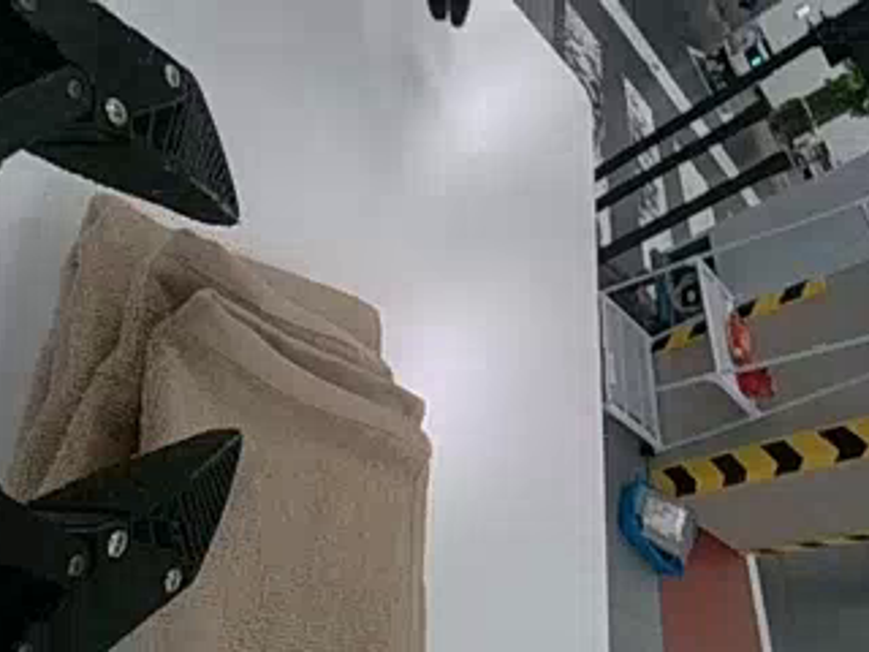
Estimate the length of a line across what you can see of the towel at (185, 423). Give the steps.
Physical size ≈ 19.3 cm
Edge pixels: (24, 419), (418, 431)
Size in pixels = √((418 − 24)² + (431 − 419)²) = 394 px
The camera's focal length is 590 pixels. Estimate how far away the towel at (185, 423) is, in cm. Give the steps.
Depth = focal length × physical size ÷ size in pixels = 590 × 19.3 ÷ 394 = 28.9 cm
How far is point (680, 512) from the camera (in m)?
2.066
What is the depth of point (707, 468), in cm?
218.3
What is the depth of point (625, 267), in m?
2.920
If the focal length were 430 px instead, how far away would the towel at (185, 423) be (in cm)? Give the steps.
Depth = focal length × physical size ÷ size in pixels = 430 × 19.3 ÷ 394 = 21.1 cm
